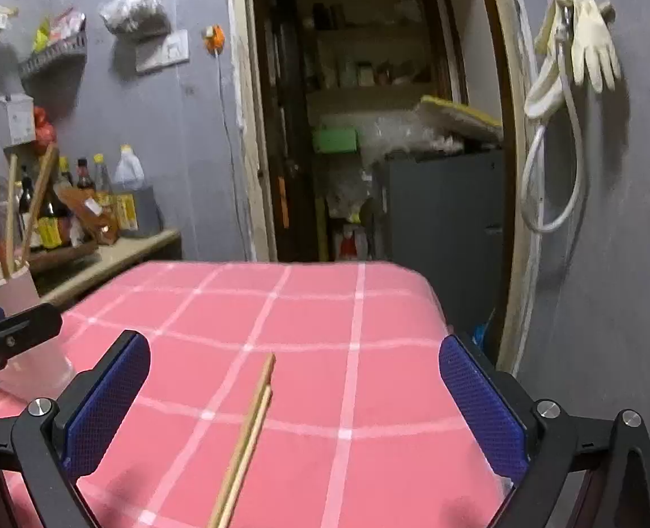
Q1. So how far away from us is pixel <210, 110> in this picture in mm? Use a full sentence.
A1. The camera's distance to pixel <210, 110> comes out to 791 millimeters.

Q2. Is pixel <391, 76> farther from the camera than pixel <215, 9>, or is it the other way around? Use a full sentence.
A2. Between pixel <215, 9> and pixel <391, 76>, the one that lies farther from the camera is pixel <391, 76>.

Q3. How far does pixel <47, 69> lie from the point of view of this shot in mm? Use a full sentence.
A3. The distance between the lens and pixel <47, 69> is 723 millimeters.

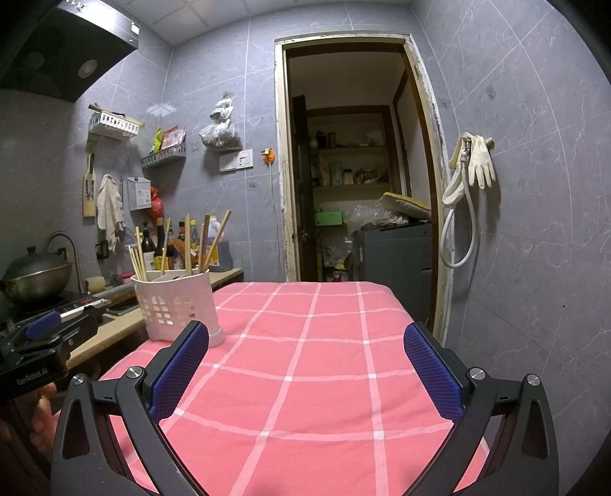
Q4. So how far away from us is pixel <133, 99> in this picture in mm? Use a full sentence.
A4. The camera's distance to pixel <133, 99> comes out to 804 millimeters.

Q5. Is pixel <338, 274> farther from the camera than pixel <256, 245>, or is it the other way around? Use a full sentence.
A5. Between pixel <256, 245> and pixel <338, 274>, the one that lies farther from the camera is pixel <338, 274>.

Q6. How far does pixel <141, 131> lie from the point of view of this shot in mm? Use a full sentence.
A6. The distance between the lens and pixel <141, 131> is 928 millimeters.

